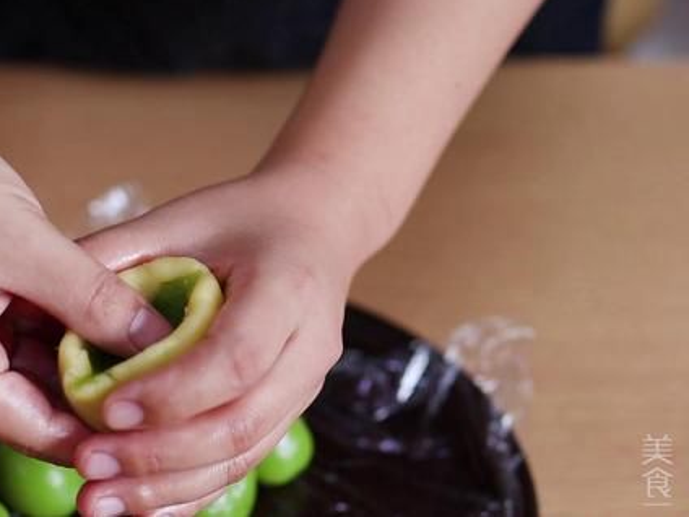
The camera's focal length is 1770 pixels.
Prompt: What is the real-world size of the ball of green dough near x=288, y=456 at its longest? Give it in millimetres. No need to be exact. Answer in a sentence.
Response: My estimate is 29 millimetres.

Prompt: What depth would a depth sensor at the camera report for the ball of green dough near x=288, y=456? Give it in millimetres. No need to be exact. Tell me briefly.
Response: Depth: 713 millimetres.

